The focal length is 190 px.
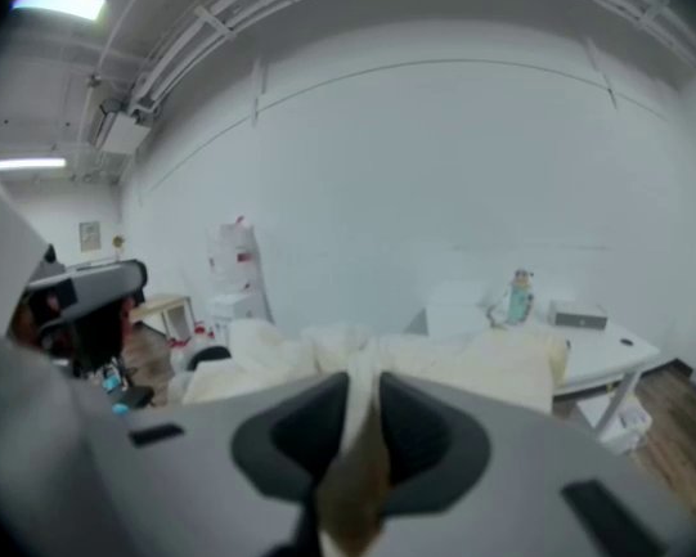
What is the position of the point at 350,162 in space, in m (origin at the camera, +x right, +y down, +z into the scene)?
(0.007, -0.640, 0.978)

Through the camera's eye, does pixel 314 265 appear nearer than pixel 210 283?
Yes

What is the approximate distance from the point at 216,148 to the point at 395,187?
156.4 cm

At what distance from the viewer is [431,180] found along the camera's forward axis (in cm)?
85.5

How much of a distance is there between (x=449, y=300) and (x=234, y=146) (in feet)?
6.124

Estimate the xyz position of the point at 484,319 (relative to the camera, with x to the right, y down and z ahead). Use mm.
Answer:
(611, 187, 741)

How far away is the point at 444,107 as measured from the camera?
0.737 m

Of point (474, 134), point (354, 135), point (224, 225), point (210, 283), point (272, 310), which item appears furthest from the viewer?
point (210, 283)

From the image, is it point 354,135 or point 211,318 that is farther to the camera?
point 211,318

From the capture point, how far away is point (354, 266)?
1.098 metres

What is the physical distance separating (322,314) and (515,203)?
1.275 m

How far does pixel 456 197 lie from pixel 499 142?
392mm

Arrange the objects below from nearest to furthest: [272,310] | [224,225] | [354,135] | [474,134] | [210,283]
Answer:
1. [474,134]
2. [354,135]
3. [224,225]
4. [272,310]
5. [210,283]

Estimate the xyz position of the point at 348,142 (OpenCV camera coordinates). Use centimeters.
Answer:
(-1.1, -76.4, 95.6)

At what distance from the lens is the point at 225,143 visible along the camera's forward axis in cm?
127.1

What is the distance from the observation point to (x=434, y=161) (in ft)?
2.719

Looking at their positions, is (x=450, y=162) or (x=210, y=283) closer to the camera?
(x=450, y=162)

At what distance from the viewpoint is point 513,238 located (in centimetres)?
76.4

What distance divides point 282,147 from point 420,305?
130.7 cm

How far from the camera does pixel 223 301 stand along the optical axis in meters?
1.145

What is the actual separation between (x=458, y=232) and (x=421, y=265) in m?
0.256

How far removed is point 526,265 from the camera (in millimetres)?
759

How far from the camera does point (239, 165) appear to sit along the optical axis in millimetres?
1252
